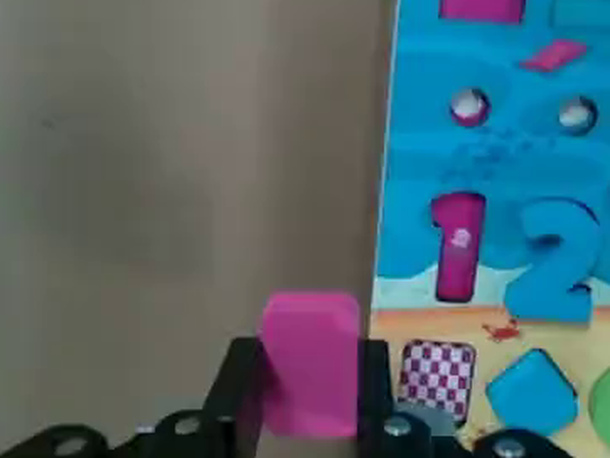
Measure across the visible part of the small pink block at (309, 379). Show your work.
Actual size ≈ 3.5 cm
Opposite edges: (309, 292), (309, 438)
Apparent size = 438 − 292 = 146 px
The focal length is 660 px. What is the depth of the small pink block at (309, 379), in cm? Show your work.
Depth = focal length × actual size / apparent size = 660 × 3.5 / 146 = 15.8 cm
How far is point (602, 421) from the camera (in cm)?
21.8
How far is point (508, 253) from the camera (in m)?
0.208
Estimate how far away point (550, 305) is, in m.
0.207
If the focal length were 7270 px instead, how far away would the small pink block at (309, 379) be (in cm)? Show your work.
Depth = focal length × actual size / apparent size = 7270 × 3.5 / 146 = 174.3 cm
